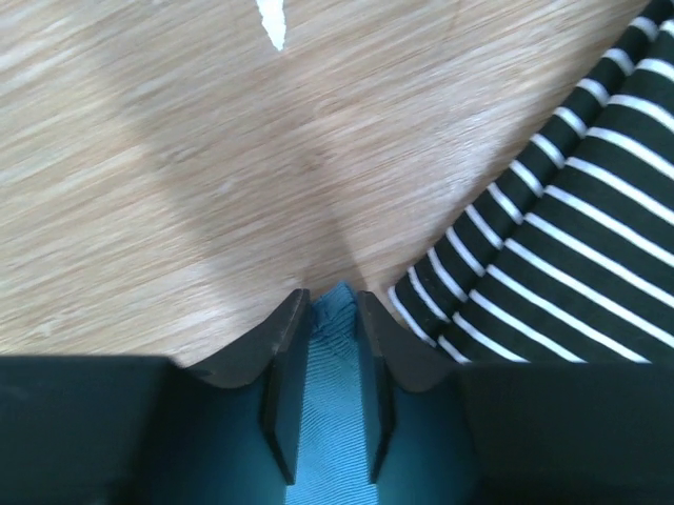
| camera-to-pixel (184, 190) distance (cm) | 14.6 |
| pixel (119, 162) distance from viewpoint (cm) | 14.5 |
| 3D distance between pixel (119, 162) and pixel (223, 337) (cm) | 7.4 |
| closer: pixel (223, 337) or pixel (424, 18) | pixel (424, 18) |
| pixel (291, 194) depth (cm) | 14.5 |
